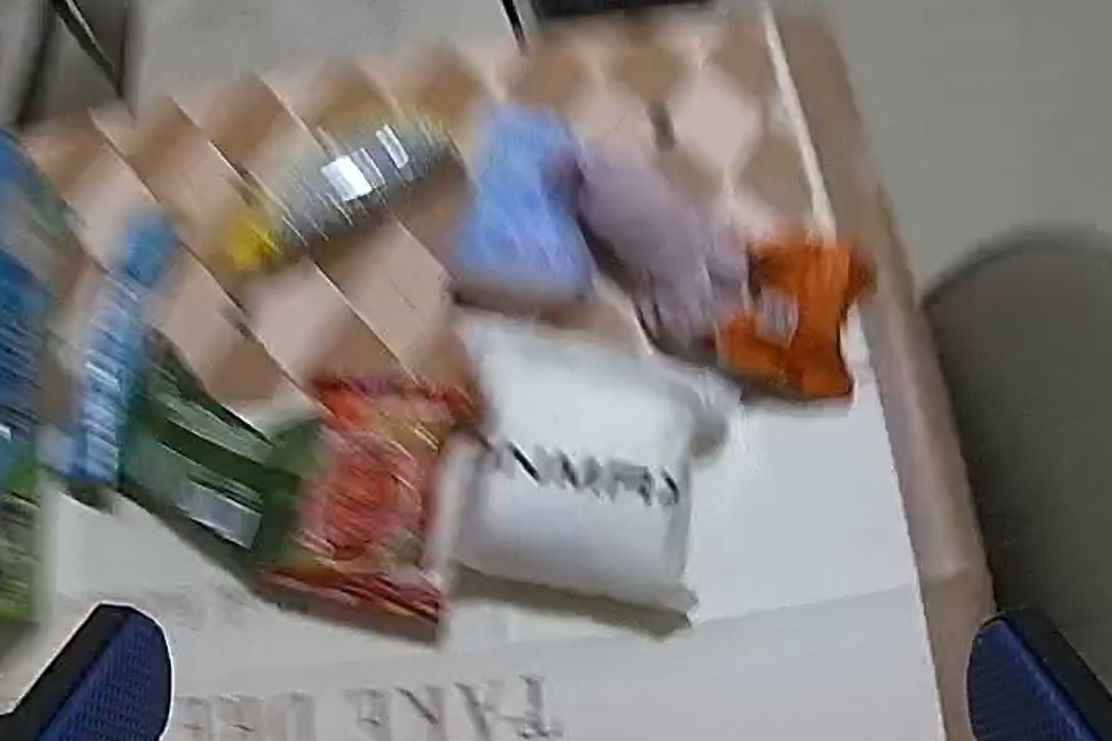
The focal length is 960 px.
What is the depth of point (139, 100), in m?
0.943
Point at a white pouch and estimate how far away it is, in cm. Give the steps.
Location: (578, 494)
Edges: (553, 588), (602, 344)
Apparent size = √((602 - 553)² + (588 - 344)²) = 249 px
True size ≈ 11.2 cm
Depth = focal length × true size / apparent size = 960 × 11.2 / 249 = 43.2 cm
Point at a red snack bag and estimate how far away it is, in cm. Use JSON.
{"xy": [354, 544], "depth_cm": 41.7}
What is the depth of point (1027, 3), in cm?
147.9
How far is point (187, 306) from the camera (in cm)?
50.0
